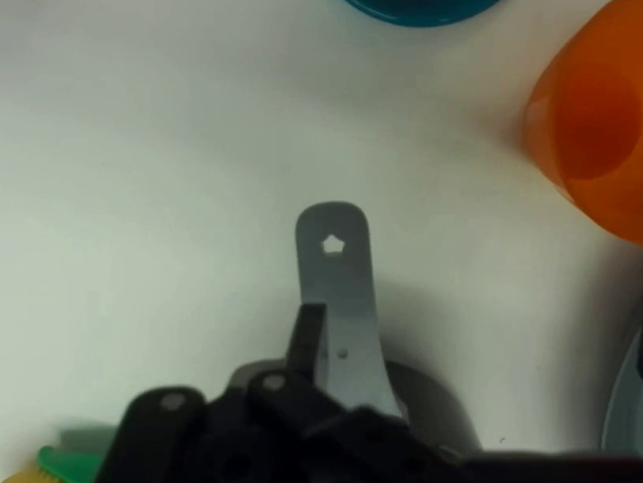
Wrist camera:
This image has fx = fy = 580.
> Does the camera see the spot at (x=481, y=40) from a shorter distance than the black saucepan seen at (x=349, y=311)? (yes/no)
no
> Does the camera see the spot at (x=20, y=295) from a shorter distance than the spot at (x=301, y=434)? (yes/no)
no
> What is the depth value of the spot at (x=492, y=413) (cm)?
26.5
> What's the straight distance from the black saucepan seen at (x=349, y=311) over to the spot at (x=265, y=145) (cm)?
9.8
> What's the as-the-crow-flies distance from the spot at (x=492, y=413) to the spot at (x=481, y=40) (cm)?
16.7
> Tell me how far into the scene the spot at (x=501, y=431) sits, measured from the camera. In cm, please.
26.6
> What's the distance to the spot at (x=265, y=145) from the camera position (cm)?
25.4
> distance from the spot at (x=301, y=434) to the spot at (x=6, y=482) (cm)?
22.9
